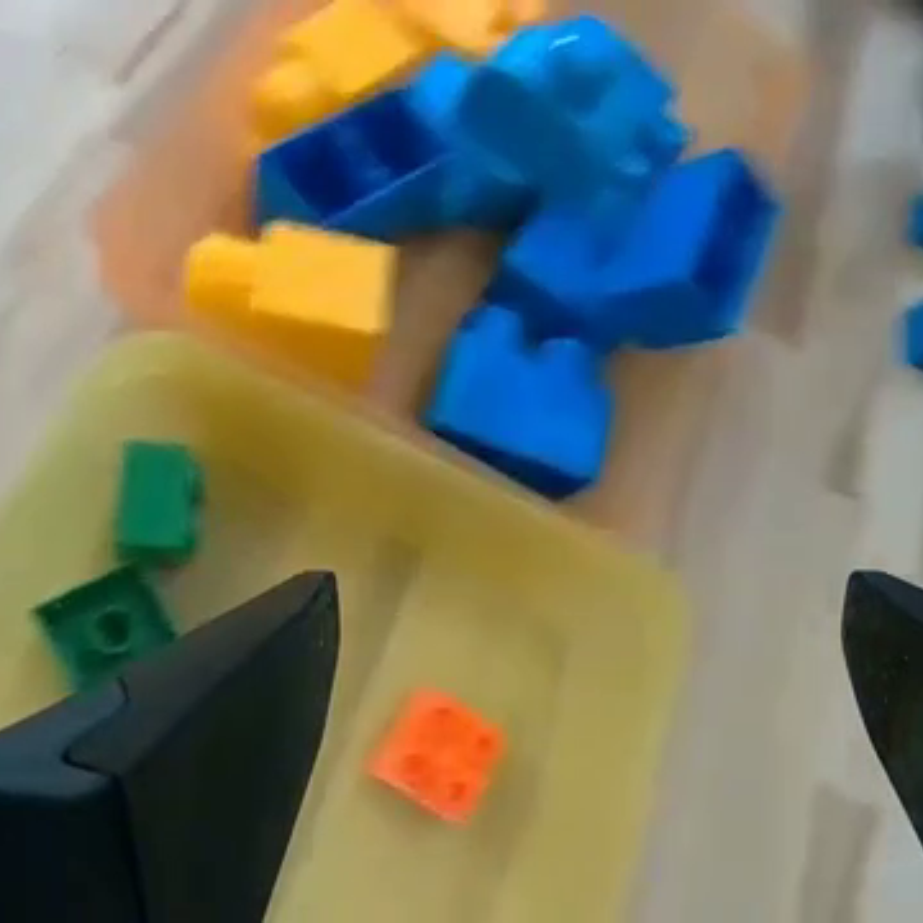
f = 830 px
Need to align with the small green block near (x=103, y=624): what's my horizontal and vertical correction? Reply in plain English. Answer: 132 mm to the left and 68 mm down should do it.
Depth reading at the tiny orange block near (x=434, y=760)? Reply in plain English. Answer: The depth is 263 mm.
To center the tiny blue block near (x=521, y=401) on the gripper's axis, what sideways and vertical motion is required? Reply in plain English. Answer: The alignment correction needed for the tiny blue block near (x=521, y=401) in the gripper frame is 11 mm to the left and 24 mm down.
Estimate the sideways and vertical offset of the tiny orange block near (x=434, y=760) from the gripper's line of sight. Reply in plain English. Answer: Translate 39 mm to the left and 121 mm down.
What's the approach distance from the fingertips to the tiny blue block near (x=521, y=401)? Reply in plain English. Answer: The tiny blue block near (x=521, y=401) is 193 mm ahead.
